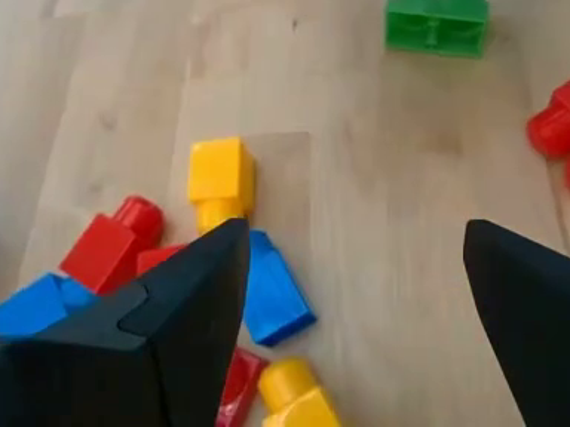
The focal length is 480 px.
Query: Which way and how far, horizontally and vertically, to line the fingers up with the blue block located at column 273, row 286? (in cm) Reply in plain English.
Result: 3.0 centimetres left and 8.6 centimetres down in the gripper's own frame.
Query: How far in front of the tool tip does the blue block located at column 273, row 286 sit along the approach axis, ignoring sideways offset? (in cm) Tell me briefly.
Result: Estimated 11.1 centimetres.
